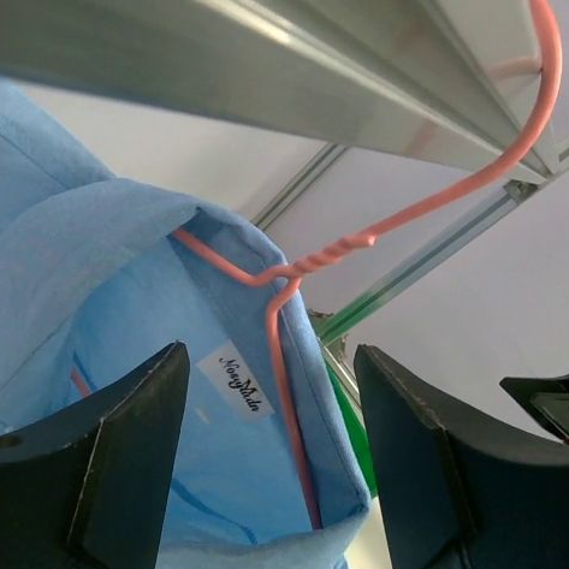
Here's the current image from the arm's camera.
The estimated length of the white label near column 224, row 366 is 3.1 cm.
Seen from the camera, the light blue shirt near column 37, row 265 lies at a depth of 16.1 cm.
